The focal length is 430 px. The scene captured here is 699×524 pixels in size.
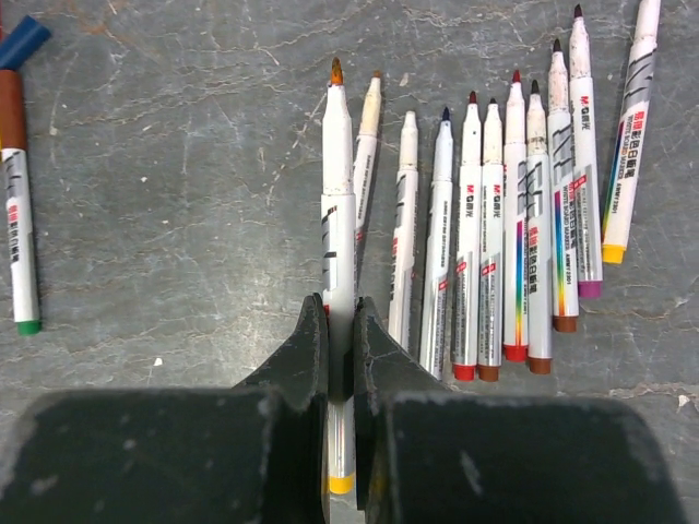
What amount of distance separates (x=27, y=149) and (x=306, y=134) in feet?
0.514

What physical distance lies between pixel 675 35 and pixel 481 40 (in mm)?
87

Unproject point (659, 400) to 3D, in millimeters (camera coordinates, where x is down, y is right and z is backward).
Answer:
(62, 142, -193)

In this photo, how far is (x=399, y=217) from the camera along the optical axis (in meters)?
0.200

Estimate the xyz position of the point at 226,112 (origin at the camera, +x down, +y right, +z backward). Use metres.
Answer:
(-0.078, -0.063, -0.219)

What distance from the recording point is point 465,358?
0.635 feet

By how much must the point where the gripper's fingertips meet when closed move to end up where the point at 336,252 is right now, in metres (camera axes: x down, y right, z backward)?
(-0.020, -0.002, 0.028)

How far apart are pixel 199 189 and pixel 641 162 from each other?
21.5 centimetres

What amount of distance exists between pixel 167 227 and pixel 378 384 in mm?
181

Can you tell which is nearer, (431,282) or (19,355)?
(431,282)

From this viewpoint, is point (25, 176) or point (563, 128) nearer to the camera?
point (563, 128)

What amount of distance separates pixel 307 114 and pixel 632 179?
15.4cm

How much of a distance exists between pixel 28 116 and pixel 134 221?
8.7 centimetres

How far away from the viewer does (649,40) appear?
7.40 inches

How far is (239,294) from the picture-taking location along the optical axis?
21.7 centimetres

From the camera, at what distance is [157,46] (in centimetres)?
22.5

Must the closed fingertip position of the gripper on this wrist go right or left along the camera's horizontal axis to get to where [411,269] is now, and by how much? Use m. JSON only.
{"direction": "right", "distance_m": 0.031}

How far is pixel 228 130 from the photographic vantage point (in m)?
0.219

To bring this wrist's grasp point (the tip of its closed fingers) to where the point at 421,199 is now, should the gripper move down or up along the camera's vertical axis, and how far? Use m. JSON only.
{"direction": "up", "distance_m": 0.048}

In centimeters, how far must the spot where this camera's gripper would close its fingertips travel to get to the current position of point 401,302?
5.4

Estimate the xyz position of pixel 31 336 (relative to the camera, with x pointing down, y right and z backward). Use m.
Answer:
(0.040, -0.174, -0.231)

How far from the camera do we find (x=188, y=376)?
0.220m

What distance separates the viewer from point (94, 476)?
0.100ft

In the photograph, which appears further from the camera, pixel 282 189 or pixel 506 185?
pixel 282 189

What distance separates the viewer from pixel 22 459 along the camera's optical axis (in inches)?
1.24
